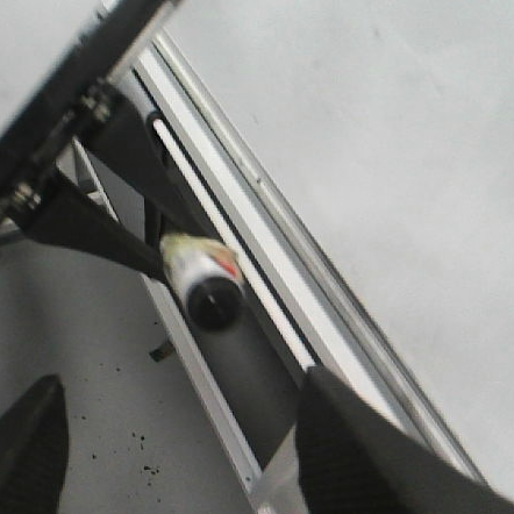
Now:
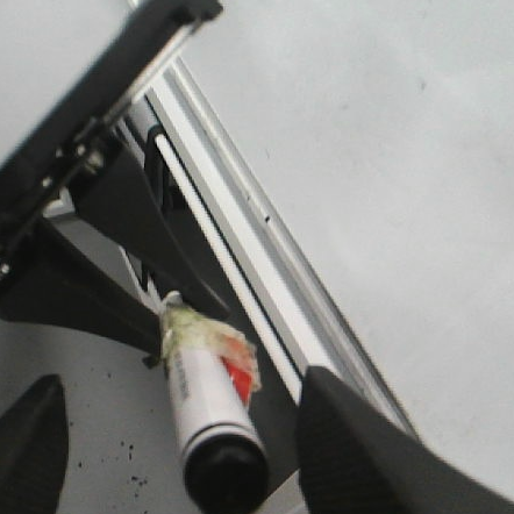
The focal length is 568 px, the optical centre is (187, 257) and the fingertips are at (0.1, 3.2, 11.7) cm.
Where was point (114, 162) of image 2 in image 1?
[118, 113]
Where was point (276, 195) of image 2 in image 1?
[264, 157]
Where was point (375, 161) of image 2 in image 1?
[345, 109]
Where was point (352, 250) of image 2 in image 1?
[332, 194]
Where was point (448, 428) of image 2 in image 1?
[420, 343]
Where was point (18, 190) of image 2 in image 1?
[44, 128]
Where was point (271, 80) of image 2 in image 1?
[254, 51]
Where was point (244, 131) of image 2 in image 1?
[234, 102]
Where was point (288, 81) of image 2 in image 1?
[269, 49]
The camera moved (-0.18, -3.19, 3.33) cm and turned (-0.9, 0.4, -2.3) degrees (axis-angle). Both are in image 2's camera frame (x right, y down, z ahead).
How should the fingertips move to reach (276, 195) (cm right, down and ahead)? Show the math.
Same point in image 1: (264, 157)
Lens distortion: small
Corrected for the turn = (264, 157) rotated by (0.9, -0.4, 2.3) degrees = (264, 151)
Disparity in y = 151 - 195 = -44 px
Pixels from centre = 151 - 257 = -106 px
Depth = (focal length * move down - pixels from centre * move ahead) / disparity = (568 * (-3.19) - (-106) * 3.33) / (-44) = (-1811.92 - (-352.98)) / (-44) = -1458.94 / (-44) = 33.2 cm
Right of the camera = (x - centre x) * depth / focal length = (276 - 187) * 33.2 / 568 = 5.2 cm
Down from the camera = (y - centre y) * depth / focal length = (195 - 257) * 33.2 / 568 = -3.6 cm
From the fingertips = (right, down, depth) - fingertips = (5.2, -3.6, 33.2) - (0.1, 3.2, 11.7) = (5.1, -6.8, 21.5) cm
If I closed now, would that point be between the fingertips? no
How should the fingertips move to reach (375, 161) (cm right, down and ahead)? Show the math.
Same point in image 1: (345, 109)
Lens distortion: small
Corrected for the turn = (345, 109) rotated by (0.9, -0.4, 2.3) degrees = (347, 106)
Disparity in y = 106 - 161 = -55 px
Pixels from centre = 106 - 257 = -151 px
Depth = (focal length * move down - pixels from centre * move ahead) / disparity = (568 * (-3.19) - (-151) * 3.33) / (-55) = (-1811.92 - (-502.83)) / (-55) = -1309.09 / (-55) = 23.8 cm
Right of the camera = (x - centre x) * depth / focal length = (375 - 187) * 23.8 / 568 = 7.9 cm
Down from the camera = (y - centre y) * depth / focal length = (161 - 257) * 23.8 / 568 = -4.0 cm
From the fingertips = (right, down, depth) - fingertips = (7.9, -4.0, 23.8) - (0.1, 3.2, 11.7) = (7.8, -7.2, 12.1) cm
If I closed now, would that point be between the fingertips? no
